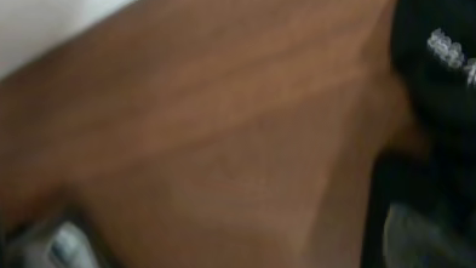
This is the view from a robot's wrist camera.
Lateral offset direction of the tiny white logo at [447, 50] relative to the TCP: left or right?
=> right
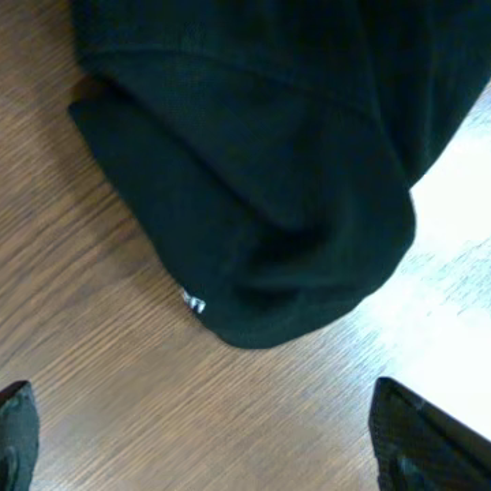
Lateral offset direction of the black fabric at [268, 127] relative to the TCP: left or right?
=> right
